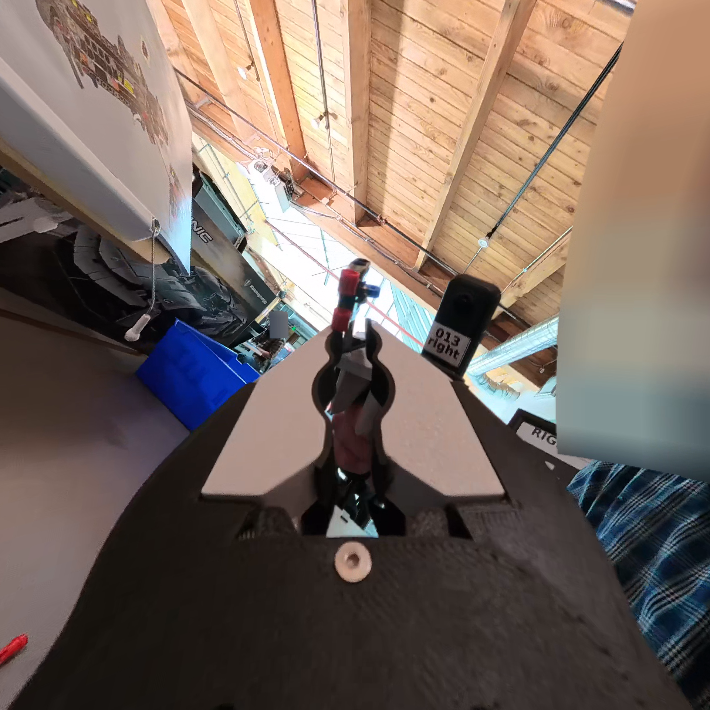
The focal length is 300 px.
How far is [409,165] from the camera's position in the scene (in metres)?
3.392

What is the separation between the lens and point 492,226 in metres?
3.276

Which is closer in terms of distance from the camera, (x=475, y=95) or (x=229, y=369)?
(x=229, y=369)

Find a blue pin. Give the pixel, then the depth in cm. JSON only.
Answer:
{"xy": [373, 291], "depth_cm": 13.6}

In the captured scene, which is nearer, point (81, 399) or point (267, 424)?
point (267, 424)

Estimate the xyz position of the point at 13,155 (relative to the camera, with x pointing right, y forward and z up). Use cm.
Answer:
(-16.3, 14.2, 9.5)

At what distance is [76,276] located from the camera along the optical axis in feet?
1.384

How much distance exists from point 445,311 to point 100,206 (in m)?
0.260

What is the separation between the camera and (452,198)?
10.876 feet

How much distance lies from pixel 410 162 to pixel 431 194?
1.355ft

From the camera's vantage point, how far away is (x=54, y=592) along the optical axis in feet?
0.502

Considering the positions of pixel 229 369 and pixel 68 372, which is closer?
pixel 68 372

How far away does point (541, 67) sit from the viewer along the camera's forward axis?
198.5cm

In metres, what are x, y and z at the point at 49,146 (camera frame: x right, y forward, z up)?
(-0.146, 0.143, 0.100)

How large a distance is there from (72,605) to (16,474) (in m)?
0.094

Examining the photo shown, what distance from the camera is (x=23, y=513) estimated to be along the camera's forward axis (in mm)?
174

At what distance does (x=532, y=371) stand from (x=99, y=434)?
15.678 ft

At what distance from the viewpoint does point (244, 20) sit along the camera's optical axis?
336.8 cm
